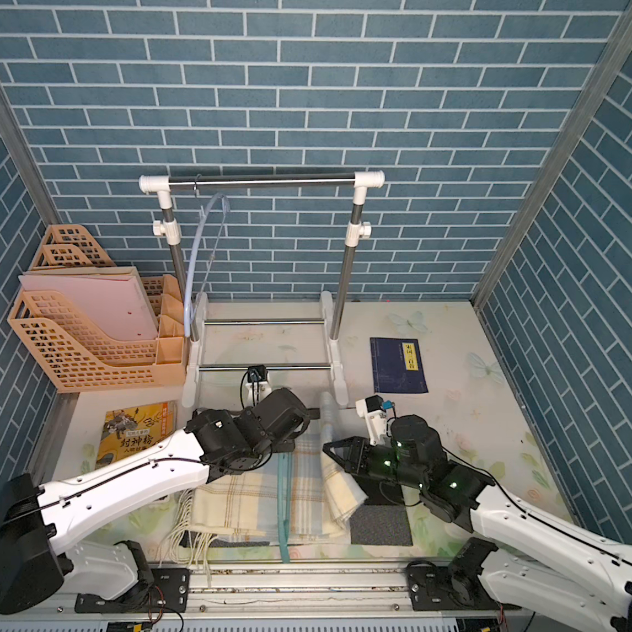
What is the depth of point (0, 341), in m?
0.85
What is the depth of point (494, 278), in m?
1.19
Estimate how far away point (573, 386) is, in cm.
89.0
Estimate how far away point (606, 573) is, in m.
0.45
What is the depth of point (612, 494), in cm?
79.3
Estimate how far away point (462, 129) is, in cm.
88.4
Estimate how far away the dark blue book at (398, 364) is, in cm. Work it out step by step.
Actual span ≈ 13.7 cm
Edge pixels: (371, 364), (424, 364)
Span in the image = 424 - 371 = 53 px
Focal length ≈ 410 px
Distance = focal length * actual span / span in the image = 410 * 13.7 / 53 = 106.0 cm
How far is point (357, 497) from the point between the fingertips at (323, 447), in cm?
10.7
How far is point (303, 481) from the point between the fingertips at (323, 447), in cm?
12.1
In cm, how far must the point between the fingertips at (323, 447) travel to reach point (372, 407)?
12.6
